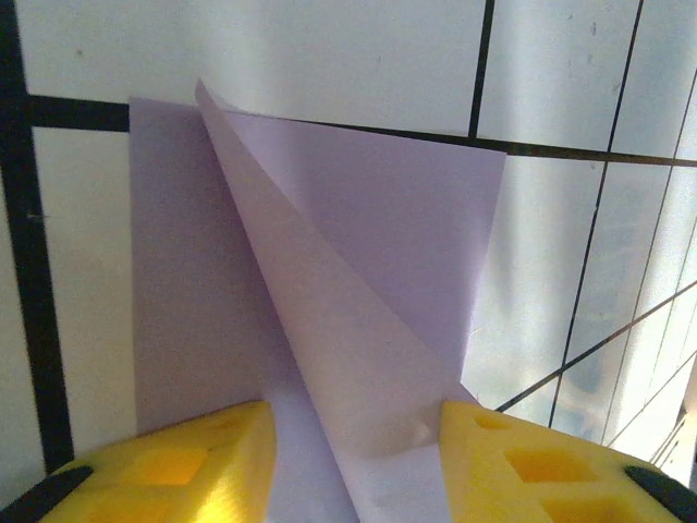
Question: Which is closer to where the photo was taken from, point (252, 483) or point (274, 465)?
Answer: point (252, 483)

Question: Give me the range from the camera to point (359, 473). [meters] Round it. Just the number.
Answer: 0.10

Question: depth from camera for point (60, 351)
[meters] Round it. Just the number.
Answer: 0.06

Question: depth of point (147, 211)
[meters] Round it. Just the number.
Answer: 0.07

Question: how far away is point (142, 333) from the camera in this shot
[meters] Round it. Just the number.
Answer: 0.07

Question: Estimate how far from the lens point (328, 117) is. [meters] Round it. Just the number.
Answer: 0.08

Question: how far between point (60, 351) and point (359, 473)
[meters] Round it. Just the number.
Answer: 0.07

